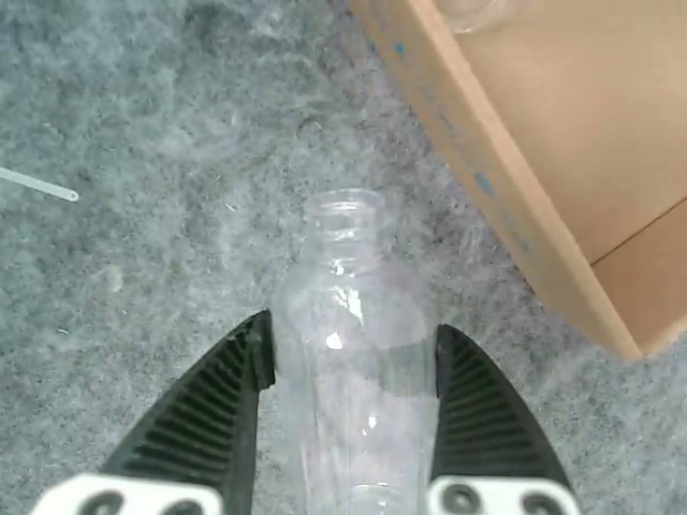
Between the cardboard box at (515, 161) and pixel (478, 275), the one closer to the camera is the cardboard box at (515, 161).
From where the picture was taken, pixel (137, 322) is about 175 mm away.
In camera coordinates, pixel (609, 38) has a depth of 170 mm.
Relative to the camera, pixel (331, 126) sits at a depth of 168 mm.
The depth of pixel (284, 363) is 140 mm.
